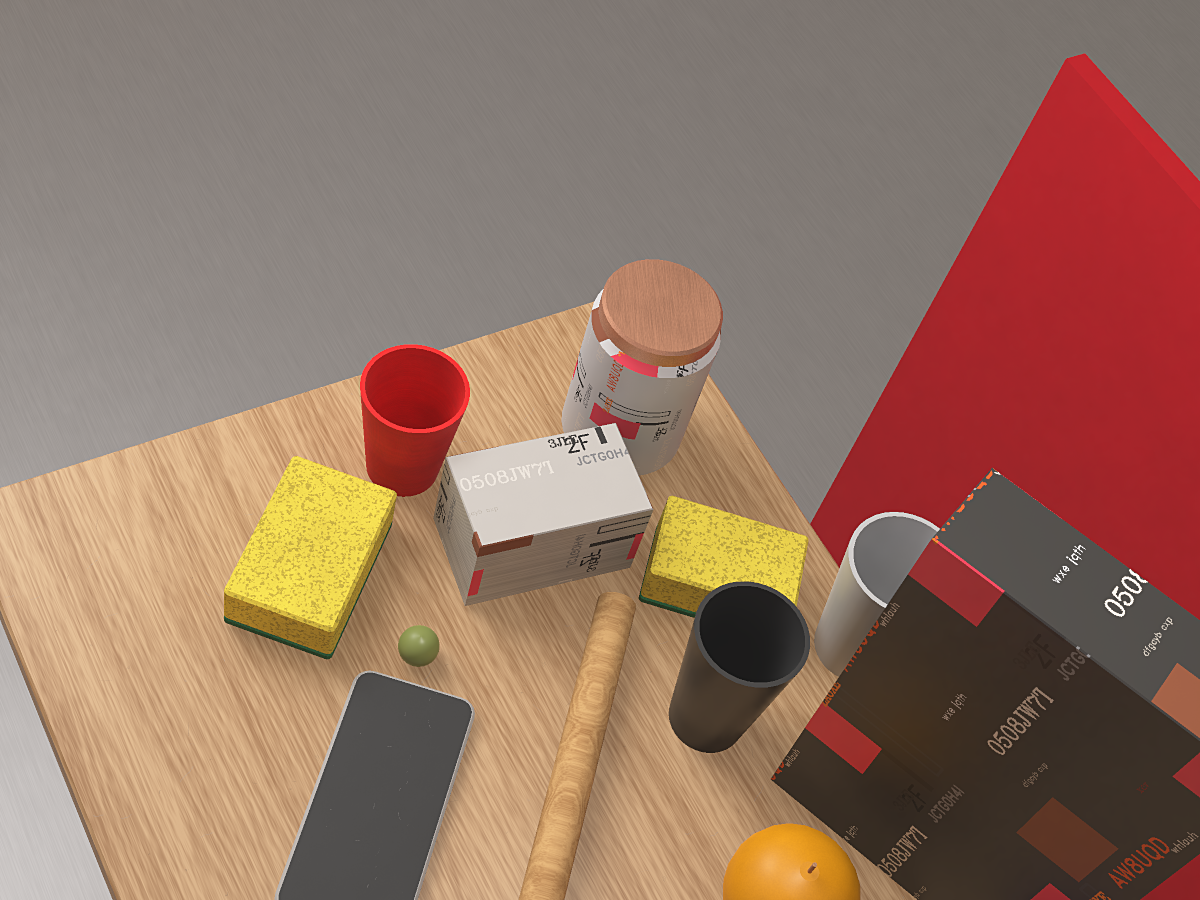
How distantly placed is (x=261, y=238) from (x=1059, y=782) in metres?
1.73

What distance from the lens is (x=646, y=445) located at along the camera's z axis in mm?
1093

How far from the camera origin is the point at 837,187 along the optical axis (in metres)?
2.62

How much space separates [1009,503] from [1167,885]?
2.748 ft

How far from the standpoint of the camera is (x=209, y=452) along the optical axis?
1.08 meters

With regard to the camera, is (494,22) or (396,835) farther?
(494,22)

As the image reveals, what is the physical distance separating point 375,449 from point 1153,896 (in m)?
0.90

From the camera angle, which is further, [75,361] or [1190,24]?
[1190,24]

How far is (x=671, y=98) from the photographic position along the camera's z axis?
266.3cm

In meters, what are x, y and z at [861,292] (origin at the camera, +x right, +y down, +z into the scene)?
(0.391, -0.236, 2.503)

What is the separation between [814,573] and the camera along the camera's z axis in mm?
1112

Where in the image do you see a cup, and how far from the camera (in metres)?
(746, 650), 1.009 metres

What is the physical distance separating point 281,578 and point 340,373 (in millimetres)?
1269

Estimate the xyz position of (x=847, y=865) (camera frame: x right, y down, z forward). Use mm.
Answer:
(137, 231, 929)

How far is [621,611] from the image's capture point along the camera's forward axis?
103.8 cm

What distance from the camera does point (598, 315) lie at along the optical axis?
3.429 feet

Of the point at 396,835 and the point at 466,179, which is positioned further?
the point at 466,179

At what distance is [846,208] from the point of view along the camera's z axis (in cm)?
259.7
